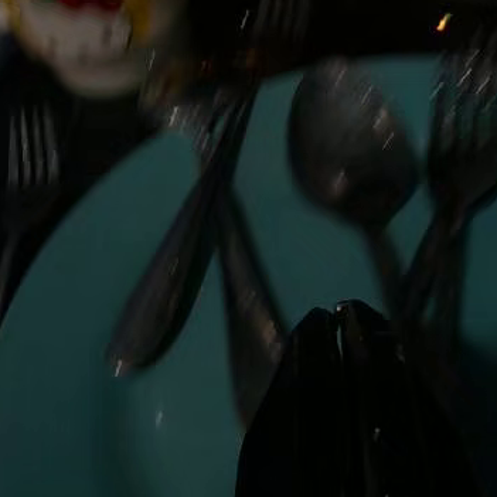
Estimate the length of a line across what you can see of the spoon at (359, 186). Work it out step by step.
Physical size ≈ 3.3 cm
Endpoints: (325, 207), (414, 154)
Size in the image = sqrt((414 - 325)^2 + (207 - 154)^2) = 104 px
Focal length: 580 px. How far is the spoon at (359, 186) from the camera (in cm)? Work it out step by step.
Depth = focal length * physical size / size in the image = 580 * 3.3 / 104 = 18.4 cm
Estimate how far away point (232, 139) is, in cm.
20.6
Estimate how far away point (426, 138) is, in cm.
19.0
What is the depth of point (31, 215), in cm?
22.8
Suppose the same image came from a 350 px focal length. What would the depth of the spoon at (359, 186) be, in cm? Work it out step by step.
Depth = focal length * physical size / size in the image = 350 * 3.3 / 104 = 11.1 cm
